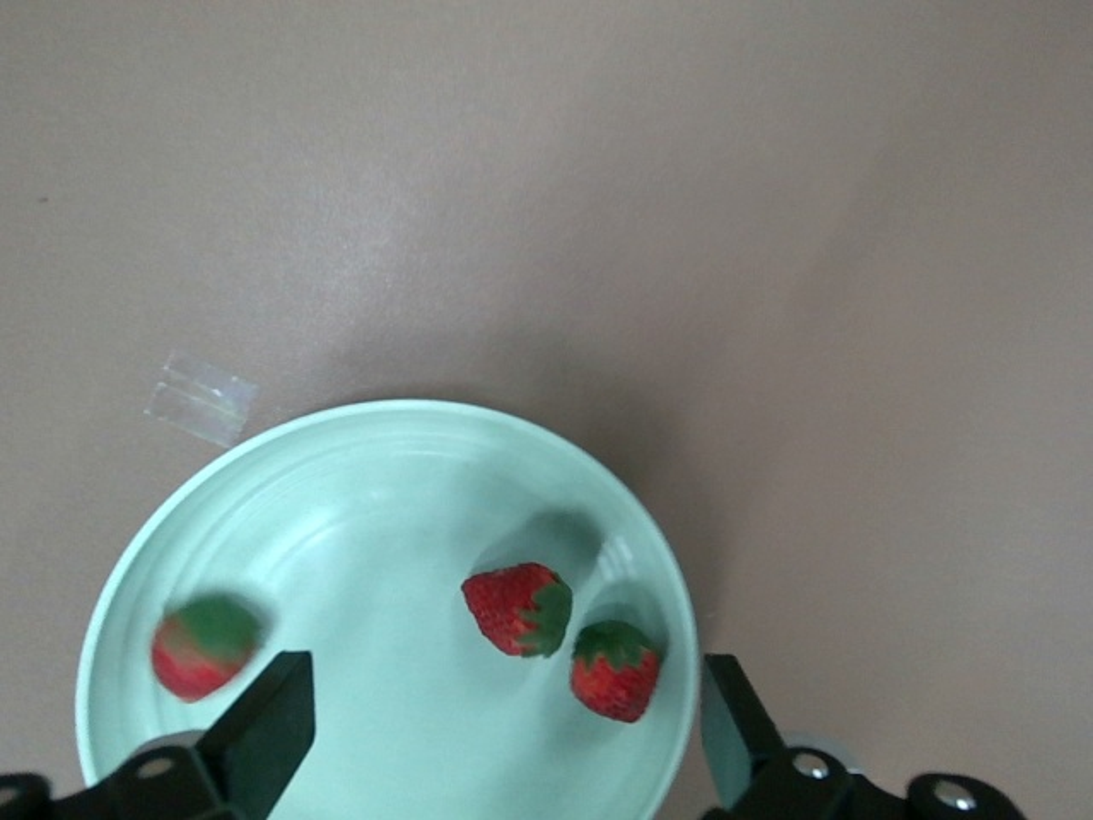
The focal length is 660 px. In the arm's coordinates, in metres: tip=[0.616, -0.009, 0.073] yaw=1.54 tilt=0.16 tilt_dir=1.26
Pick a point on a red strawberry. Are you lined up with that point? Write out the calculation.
Red strawberry: at (521, 605)
Going straight down, the gripper lands at: (493, 578)
Gap right in the picture ≈ 0.008 m
Gap up in the picture ≈ -0.006 m
Picture right, in the arm's axes = (cos(yaw), sin(yaw)) = (cos(1.54), sin(1.54)) = (0.031, 1.000)
Picture up, in the arm's axes = (-sin(yaw), cos(yaw)) = (-1.000, 0.031)
Move = gap right × picture right + gap up × picture up = 0.008 × (0.031, 1.000) + (-0.006) × (-1.000, 0.031) = (0.006, 0.008) m
Target = tip + move = (0.616, -0.009) + (0.006, 0.008) = (0.622, -0.001) m
Distance to move = √(0.006² + 0.008²) = 0.010 m
Lined up (within 0.02 m)? 0.010 < 0.02, so yes
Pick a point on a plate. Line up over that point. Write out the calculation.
Plate: at (350, 520)
Going straight down, the gripper lands at: (493, 578)
Gap right in the picture ≈ -0.048 m
Gap up in the picture ≈ 0.020 m
Picture right, in the arm's axes = (cos(yaw), sin(yaw)) = (cos(1.54), sin(1.54)) = (0.031, 1.000)
Picture up, in the arm's axes = (-sin(yaw), cos(yaw)) = (-1.000, 0.031)
Move = gap right × picture right + gap up × picture up = -0.048 × (0.031, 1.000) + 0.020 × (-1.000, 0.031) = (-0.021, -0.047) m
Target = tip + move = (0.616, -0.009) + (-0.021, -0.047) = (0.595, -0.056) m
Distance to move = √((-0.021)² + (-0.047)²) = 0.051 m
Lined up already (within 0.02 m)? 0.051 ≥ 0.02, so no
